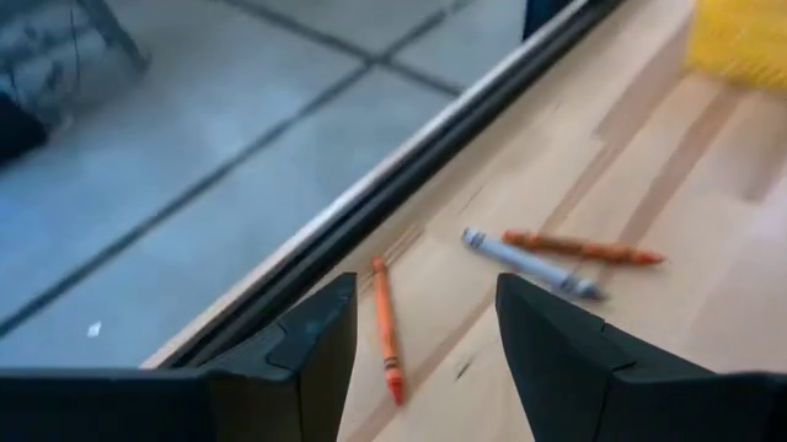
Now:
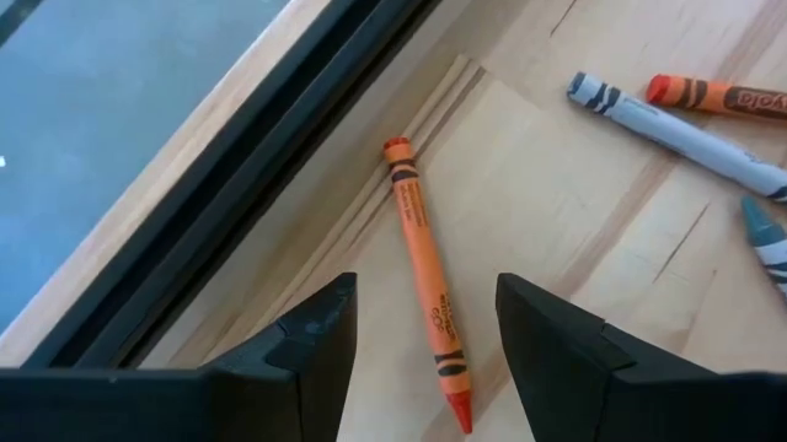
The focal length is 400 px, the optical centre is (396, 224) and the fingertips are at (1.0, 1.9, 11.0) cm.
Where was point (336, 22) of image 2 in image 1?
[348, 212]
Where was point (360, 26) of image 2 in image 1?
[358, 212]
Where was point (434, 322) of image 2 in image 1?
[386, 341]
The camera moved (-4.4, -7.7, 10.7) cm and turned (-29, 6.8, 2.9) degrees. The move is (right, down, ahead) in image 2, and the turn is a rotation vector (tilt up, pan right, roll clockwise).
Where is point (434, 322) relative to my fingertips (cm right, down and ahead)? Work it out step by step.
Match in image 1: (386, 341)
Lens distortion: small
With the camera's turn undone = (386, 341) rotated by (29, -6.8, -2.9) degrees = (338, 135)
Parallax in y = 135 - 322 = -187 px
Pixels from centre = 135 - 224 = -89 px
Depth = (focal length · move down - pixels from centre · move ahead) / parallax = (400 · (-7.7) - (-89) · 10.7) / (-187) = (-3080 - (-952.3)) / (-187) = -2127.7 / (-187) = 11.4 cm
Right of the camera = (x - centre x) · depth / focal length = (434 - 396) · 11.4 / 400 = 1.1 cm
Down from the camera = (y - centre y) · depth / focal length = (322 - 224) · 11.4 / 400 = 2.8 cm
From the fingertips = (right, down, depth) - fingertips = (1.1, 2.8, 11.4) - (1.0, 1.9, 11.0) = (0.1, 0.9, 0.4) cm
If I closed now, would that point be between the fingertips? yes
